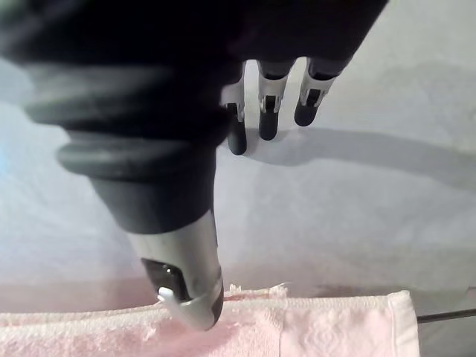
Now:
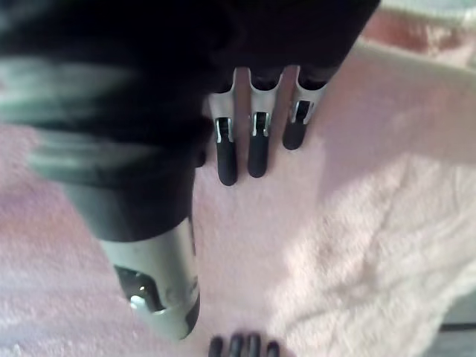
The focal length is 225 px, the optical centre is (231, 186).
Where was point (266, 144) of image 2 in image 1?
moved
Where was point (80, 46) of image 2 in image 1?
on the gripper
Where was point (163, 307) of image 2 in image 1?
on the gripper
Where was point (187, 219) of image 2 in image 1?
on the gripper
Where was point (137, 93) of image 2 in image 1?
on the gripper
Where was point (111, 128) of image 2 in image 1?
on the gripper
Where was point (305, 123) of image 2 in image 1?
moved
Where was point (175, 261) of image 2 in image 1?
on the gripper
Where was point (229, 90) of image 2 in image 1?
on the gripper
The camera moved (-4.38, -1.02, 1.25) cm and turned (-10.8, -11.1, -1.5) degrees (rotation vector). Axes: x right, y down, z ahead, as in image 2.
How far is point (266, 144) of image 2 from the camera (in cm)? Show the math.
In image 1: it moved, so can't triangulate
Depth by eye: about 14.2 cm
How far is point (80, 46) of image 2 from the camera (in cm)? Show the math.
In image 1: it moves with the camera, so can't triangulate
Depth by eye: about 3.8 cm
